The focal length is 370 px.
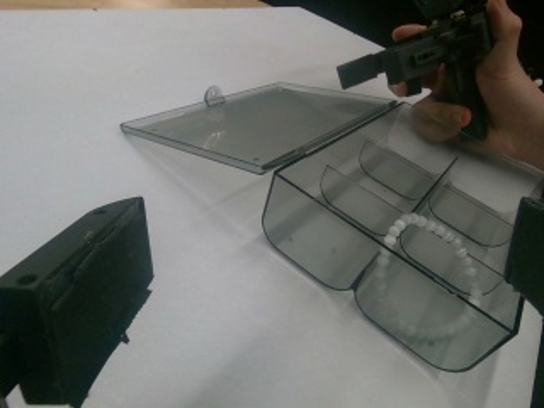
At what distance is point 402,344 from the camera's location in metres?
0.174

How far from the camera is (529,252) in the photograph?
0.070 metres

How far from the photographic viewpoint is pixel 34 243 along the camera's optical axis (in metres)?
0.170

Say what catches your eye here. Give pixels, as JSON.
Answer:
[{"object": "white bead bracelet", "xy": [430, 272]}]

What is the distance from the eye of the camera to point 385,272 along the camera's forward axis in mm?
162

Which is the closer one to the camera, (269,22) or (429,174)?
(429,174)

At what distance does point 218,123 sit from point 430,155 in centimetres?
17.8

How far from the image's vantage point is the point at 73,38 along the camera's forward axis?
34.7 cm

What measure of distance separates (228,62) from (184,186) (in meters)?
0.220

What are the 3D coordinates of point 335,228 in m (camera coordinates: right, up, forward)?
(0.029, -0.011, 0.169)

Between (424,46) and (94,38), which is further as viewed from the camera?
(94,38)

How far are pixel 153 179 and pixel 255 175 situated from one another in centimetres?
6.5

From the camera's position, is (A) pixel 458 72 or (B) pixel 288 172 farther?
(A) pixel 458 72

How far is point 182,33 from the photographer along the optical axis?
42.9 centimetres

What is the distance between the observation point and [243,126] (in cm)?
28.4

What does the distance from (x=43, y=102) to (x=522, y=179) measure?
0.350 metres

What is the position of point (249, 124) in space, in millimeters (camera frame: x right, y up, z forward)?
(-17, 61, 286)

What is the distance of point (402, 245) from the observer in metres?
0.226
